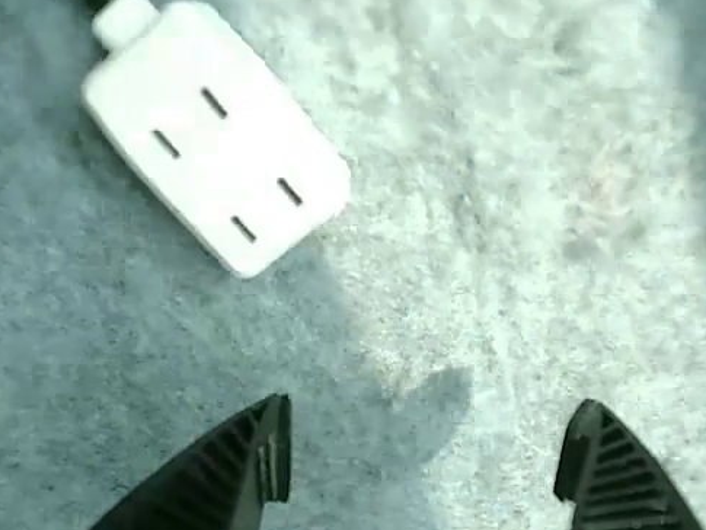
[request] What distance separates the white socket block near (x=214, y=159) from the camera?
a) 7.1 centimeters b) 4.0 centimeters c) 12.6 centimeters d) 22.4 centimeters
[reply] c
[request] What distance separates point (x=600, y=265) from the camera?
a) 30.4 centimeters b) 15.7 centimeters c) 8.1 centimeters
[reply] b
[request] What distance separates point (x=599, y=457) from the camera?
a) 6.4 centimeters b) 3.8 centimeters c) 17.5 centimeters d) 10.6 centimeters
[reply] d
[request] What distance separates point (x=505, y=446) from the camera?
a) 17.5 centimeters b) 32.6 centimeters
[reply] a
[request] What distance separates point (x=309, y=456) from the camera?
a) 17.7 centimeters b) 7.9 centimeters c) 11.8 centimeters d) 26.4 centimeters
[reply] a
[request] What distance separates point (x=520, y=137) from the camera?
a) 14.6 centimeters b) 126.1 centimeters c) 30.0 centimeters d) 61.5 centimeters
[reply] a
